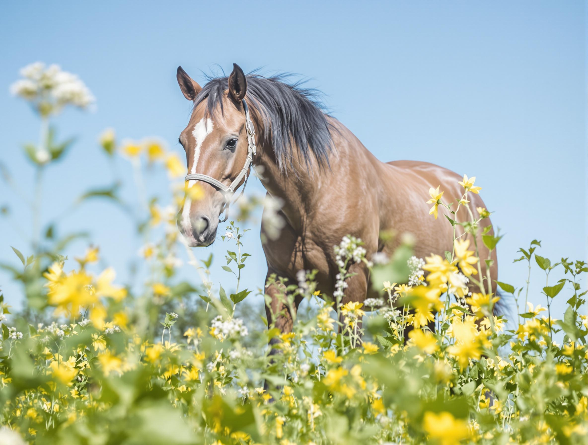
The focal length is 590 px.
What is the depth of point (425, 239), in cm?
296.9
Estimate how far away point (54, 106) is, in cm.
108.4
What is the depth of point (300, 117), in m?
2.457
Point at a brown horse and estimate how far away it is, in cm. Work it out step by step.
Location: (306, 182)
Opposite edges: (189, 123), (494, 276)
Apparent size = sqrt((494 - 189)^2 + (276 - 123)^2) = 341 px
Real size ≈ 141.4 cm
Depth = focal length * real size / apparent size = 590 * 141.4 / 341 = 244.7 cm
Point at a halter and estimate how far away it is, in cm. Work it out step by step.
Location: (241, 173)
Opposite edges: (219, 221), (248, 109)
Apparent size = sqrt((248 - 219)^2 + (221 - 109)^2) = 116 px
Real size ≈ 42.9 cm
Depth = focal length * real size / apparent size = 590 * 42.9 / 116 = 218.2 cm
